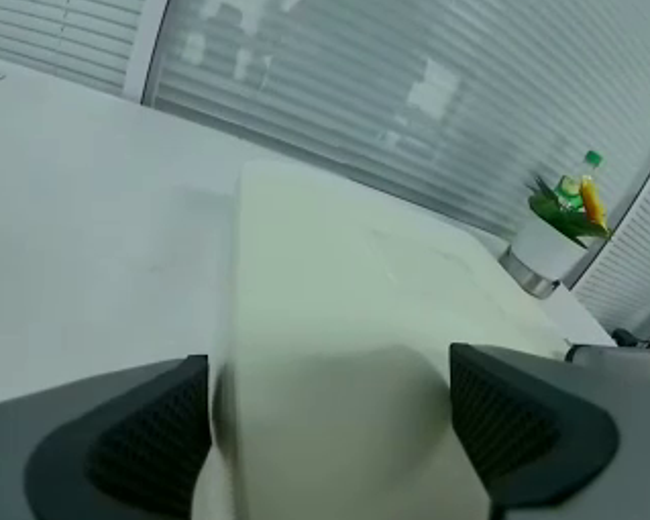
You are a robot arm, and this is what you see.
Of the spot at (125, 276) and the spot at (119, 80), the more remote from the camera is the spot at (119, 80).
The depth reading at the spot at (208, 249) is 25.4 cm.
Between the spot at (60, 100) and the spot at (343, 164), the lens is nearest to the spot at (60, 100).
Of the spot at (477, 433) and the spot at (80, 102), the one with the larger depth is the spot at (80, 102).
